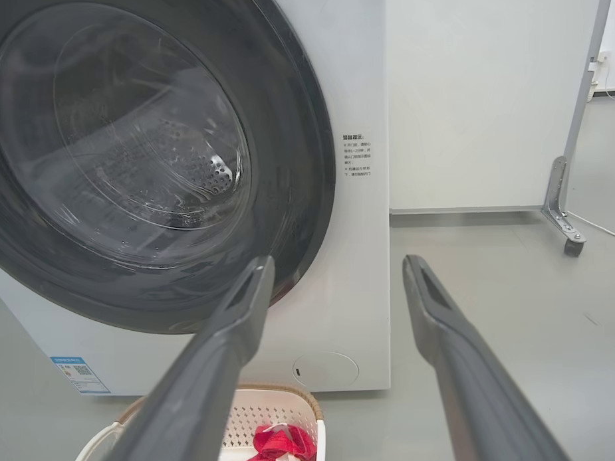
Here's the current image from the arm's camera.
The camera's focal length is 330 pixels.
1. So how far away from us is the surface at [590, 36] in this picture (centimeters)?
75.3 centimeters or so.
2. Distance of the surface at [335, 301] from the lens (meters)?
0.481 meters from the camera.
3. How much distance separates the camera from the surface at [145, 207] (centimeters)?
49.7 centimeters, roughly.
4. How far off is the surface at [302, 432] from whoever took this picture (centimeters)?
45.9 centimeters or so.
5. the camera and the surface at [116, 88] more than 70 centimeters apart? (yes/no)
No
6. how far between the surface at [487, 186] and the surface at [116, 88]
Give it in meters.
Straight line: 0.979 meters.
